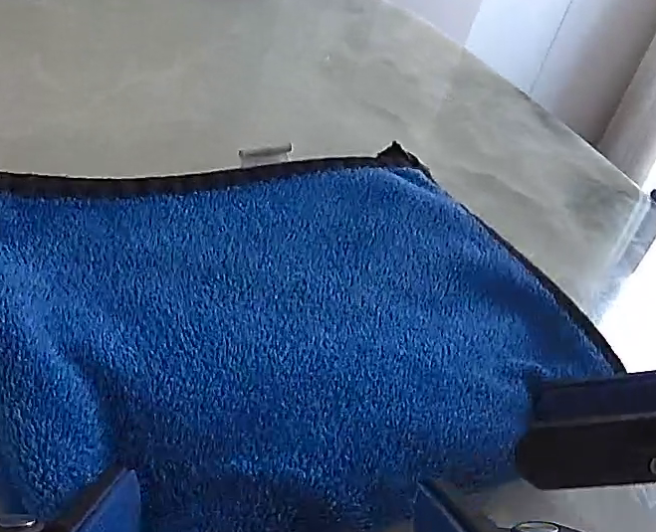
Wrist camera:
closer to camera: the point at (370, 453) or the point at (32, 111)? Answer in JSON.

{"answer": "point at (370, 453)"}

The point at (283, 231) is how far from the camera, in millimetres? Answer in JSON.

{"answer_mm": 242}

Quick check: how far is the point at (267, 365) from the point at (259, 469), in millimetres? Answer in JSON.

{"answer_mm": 33}

